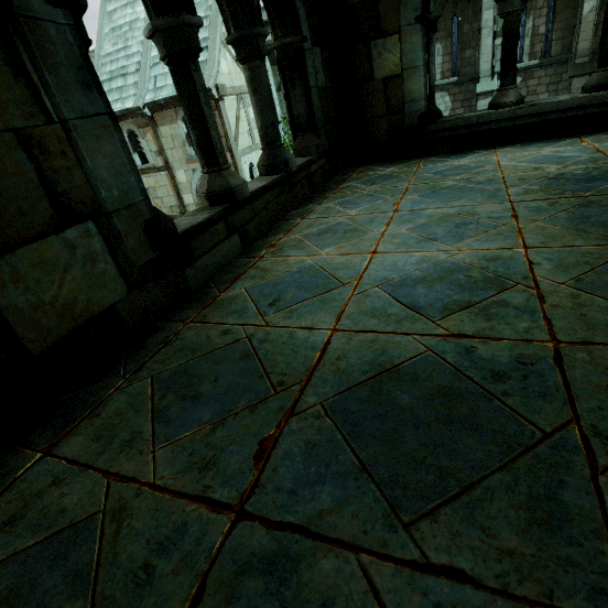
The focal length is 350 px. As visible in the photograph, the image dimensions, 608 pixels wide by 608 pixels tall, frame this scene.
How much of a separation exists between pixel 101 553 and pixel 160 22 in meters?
2.76

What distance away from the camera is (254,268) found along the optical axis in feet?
8.25

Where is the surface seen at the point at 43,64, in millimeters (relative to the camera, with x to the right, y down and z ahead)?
(-1111, -1025, 1528)

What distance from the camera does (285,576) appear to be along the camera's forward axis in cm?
83

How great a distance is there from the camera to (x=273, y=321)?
1.83 m

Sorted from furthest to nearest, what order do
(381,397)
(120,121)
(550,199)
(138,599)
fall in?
(120,121) > (550,199) > (381,397) > (138,599)

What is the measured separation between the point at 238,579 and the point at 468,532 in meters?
0.55

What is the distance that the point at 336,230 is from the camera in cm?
286

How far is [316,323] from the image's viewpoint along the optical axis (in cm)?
173

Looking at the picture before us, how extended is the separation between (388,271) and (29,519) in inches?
72.6

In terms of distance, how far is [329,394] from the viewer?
1295 mm

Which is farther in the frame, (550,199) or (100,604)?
(550,199)

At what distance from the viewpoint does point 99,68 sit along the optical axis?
64.8 ft

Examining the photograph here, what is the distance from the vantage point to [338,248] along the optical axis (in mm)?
2517

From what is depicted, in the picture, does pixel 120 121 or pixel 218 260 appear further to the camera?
pixel 120 121

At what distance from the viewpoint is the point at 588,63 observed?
14.4 metres

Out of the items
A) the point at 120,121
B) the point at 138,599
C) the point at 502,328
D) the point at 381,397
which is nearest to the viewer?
the point at 138,599

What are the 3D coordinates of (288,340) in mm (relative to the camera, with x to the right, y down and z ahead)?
(-73, 171, 1650)

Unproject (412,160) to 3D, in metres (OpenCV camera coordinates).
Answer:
(1.48, -1.95, 4.73)

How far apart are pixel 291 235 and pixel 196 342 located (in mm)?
1483

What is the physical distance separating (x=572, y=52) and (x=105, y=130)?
20.4 meters

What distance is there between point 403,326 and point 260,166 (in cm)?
267
